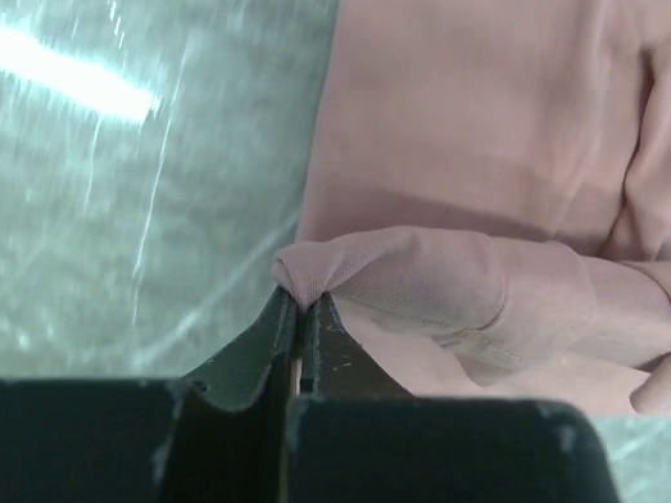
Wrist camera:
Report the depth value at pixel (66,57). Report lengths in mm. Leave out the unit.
159

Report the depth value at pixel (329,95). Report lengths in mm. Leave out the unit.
179

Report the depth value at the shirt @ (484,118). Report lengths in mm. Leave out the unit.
190

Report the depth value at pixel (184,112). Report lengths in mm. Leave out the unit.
175

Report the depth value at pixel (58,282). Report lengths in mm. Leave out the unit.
199

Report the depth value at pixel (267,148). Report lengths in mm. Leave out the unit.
188

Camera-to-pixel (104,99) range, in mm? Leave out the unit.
168

